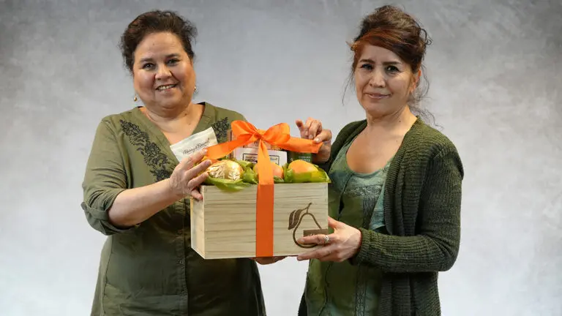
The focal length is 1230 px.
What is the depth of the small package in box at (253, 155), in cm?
265.7
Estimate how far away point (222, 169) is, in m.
2.530
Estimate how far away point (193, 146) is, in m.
2.902
